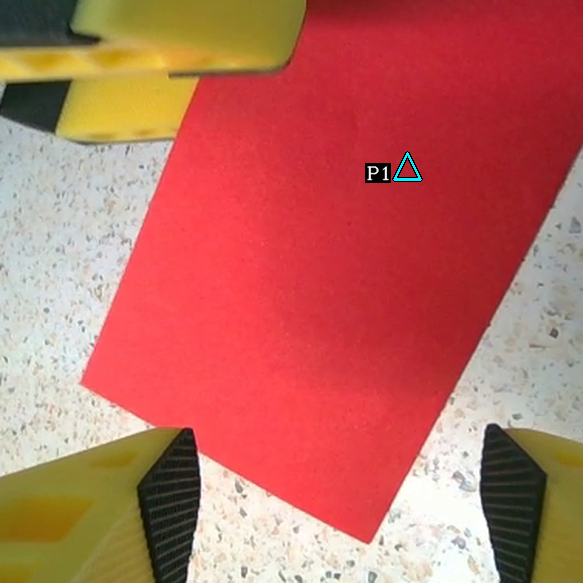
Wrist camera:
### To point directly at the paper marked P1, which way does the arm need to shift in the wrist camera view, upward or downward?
In the picture, up.

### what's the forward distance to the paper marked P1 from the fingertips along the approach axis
Close to 9.3 cm.

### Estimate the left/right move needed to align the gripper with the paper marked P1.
About 1.9 cm to the right, I think.

